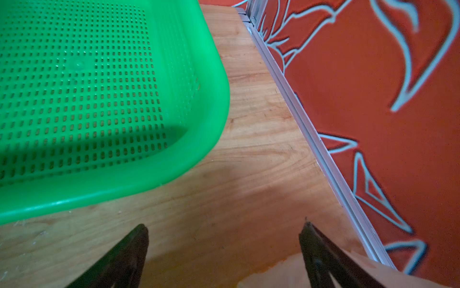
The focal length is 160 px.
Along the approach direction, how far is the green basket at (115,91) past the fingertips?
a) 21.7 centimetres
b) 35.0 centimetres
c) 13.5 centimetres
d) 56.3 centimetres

c

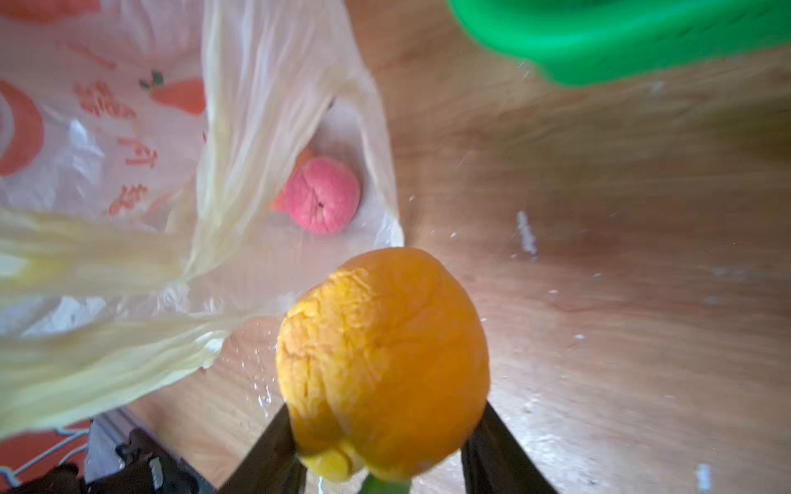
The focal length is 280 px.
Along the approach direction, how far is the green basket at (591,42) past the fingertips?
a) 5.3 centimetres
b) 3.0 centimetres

a

